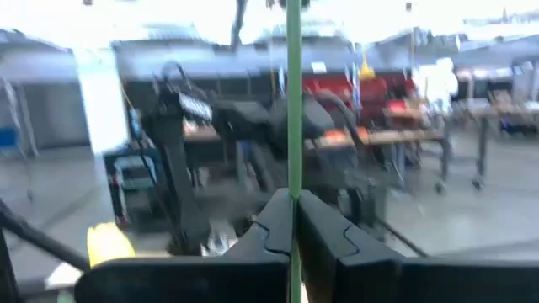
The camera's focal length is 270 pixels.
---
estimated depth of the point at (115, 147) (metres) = 2.48
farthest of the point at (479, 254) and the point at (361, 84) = point at (361, 84)
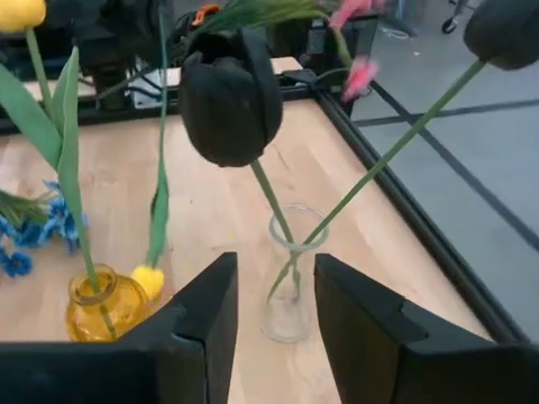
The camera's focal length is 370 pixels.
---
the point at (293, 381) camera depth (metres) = 0.33
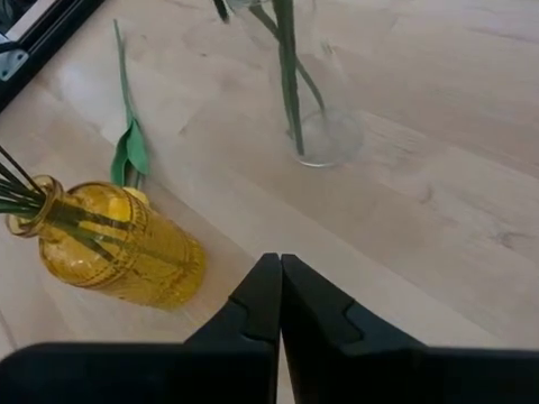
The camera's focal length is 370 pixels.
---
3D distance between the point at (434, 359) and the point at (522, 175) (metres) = 0.24
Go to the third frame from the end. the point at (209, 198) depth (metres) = 2.88
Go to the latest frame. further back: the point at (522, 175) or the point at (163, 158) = point at (163, 158)
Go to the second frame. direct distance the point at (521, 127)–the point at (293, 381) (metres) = 2.58
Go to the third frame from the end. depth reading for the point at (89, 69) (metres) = 4.23
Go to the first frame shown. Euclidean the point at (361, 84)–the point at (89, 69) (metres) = 4.21
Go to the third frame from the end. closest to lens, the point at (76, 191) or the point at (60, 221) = point at (60, 221)
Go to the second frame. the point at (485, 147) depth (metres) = 2.14
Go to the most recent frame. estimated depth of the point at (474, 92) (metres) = 0.26
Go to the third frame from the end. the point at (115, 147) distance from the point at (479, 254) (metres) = 3.18
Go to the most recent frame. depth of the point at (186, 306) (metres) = 0.26
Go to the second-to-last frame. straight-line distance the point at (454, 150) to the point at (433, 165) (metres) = 0.21
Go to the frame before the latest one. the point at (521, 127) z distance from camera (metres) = 2.32
